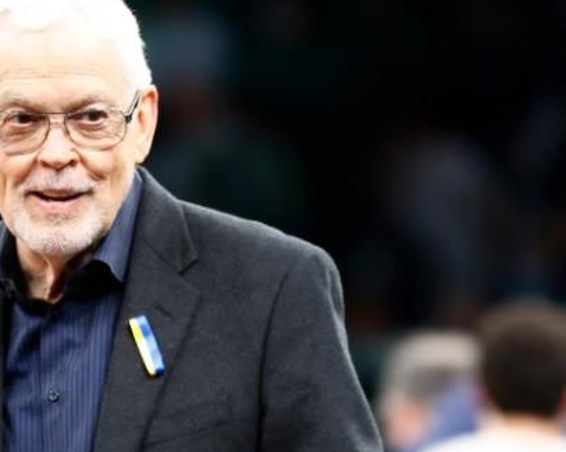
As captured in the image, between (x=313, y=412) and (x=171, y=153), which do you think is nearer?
(x=313, y=412)

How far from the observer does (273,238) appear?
7.57m

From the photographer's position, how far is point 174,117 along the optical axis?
23.7 meters

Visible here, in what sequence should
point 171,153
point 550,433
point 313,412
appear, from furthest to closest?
point 171,153
point 550,433
point 313,412

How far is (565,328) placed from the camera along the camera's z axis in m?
12.3

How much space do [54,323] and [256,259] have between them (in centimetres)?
32

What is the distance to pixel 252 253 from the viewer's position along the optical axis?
24.7ft

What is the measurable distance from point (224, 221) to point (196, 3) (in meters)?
16.7

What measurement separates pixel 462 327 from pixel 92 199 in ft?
48.9

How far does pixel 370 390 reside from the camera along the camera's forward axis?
22637mm

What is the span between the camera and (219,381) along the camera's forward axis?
7.32 metres

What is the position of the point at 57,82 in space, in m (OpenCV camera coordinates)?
(-0.32, -0.21, 7.28)

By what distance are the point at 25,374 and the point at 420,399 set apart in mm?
8116

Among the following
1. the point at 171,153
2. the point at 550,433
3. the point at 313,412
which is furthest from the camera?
the point at 171,153

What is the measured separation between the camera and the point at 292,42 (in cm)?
2477

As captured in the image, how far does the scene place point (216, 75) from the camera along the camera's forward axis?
941 inches

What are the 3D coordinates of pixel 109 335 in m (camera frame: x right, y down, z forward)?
(-0.26, 0.16, 7.47)

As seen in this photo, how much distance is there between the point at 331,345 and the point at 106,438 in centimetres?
37

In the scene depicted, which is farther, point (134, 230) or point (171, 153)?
point (171, 153)

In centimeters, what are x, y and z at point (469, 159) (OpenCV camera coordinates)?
(88, -31, 2395)

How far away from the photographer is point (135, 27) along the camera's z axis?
7488 millimetres

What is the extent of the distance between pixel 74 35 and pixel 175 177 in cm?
1584
